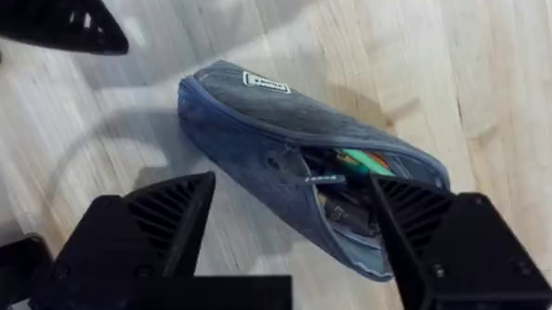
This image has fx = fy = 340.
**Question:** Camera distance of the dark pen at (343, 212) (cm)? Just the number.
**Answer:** 30.1

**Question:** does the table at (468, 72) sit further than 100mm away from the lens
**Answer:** yep

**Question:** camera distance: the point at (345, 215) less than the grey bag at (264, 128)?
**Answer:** nope

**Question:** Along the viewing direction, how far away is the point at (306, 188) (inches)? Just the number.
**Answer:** 9.5

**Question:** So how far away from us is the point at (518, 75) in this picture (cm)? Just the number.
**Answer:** 37.0

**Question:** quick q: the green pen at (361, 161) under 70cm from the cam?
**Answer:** yep

